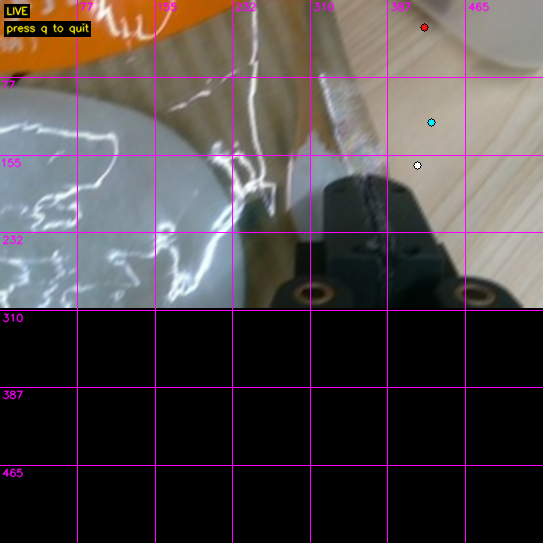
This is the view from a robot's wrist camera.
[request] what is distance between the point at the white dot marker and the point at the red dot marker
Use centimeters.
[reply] around 5.1 cm
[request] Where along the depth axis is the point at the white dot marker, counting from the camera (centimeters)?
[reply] around 13.9 cm
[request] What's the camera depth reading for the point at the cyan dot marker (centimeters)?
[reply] around 14.5 cm
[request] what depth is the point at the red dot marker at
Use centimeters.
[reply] around 16.0 cm
